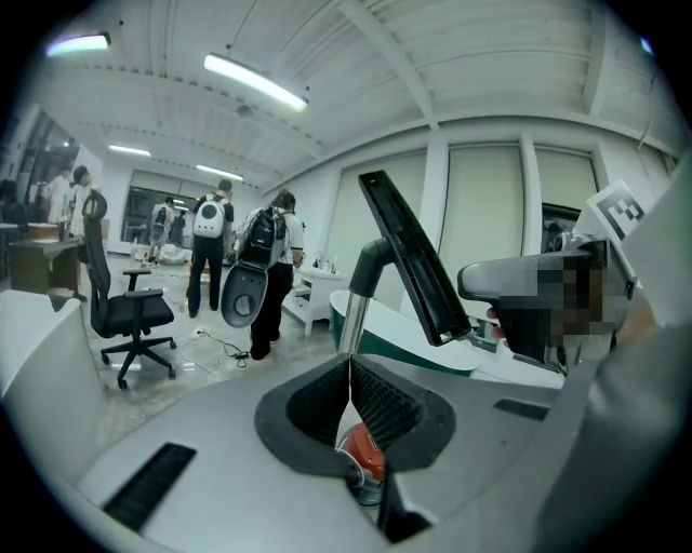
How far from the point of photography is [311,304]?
184.3 cm

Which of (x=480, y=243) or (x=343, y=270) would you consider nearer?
(x=480, y=243)

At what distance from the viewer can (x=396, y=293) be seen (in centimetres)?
186.6

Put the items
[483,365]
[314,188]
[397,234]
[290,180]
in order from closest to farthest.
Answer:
1. [397,234]
2. [483,365]
3. [314,188]
4. [290,180]

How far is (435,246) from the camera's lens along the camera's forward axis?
1.488 metres

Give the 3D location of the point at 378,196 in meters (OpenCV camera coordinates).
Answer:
(0.047, -0.117, 0.232)

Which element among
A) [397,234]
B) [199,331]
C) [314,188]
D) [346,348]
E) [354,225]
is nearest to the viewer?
[397,234]

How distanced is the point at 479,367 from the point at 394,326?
0.834m

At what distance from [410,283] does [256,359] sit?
1.540 m

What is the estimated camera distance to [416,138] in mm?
1595

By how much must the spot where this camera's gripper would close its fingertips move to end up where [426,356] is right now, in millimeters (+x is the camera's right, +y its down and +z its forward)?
(479, 468, 786)

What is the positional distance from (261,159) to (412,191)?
347.8 cm

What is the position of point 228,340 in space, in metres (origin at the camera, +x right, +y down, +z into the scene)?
(-1.162, 0.658, 1.320)

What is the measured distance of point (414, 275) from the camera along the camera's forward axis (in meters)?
0.179

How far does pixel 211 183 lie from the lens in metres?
3.571

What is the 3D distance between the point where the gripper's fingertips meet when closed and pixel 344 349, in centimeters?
14.4

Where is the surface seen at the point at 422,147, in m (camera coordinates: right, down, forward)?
(0.958, -1.636, 1.703)

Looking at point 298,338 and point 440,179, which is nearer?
point 440,179

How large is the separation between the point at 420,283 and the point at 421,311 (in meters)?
0.032

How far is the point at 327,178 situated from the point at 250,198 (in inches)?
118.39

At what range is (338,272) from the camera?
2145 millimetres

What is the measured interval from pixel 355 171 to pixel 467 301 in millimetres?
2513

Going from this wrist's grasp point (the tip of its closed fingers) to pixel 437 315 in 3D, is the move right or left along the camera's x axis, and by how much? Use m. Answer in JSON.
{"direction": "right", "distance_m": 0.086}

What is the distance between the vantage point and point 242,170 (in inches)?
128.13

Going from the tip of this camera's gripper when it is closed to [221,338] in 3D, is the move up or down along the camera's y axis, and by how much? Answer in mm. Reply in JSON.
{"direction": "down", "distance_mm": 589}

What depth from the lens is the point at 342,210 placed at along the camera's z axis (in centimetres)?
259.0
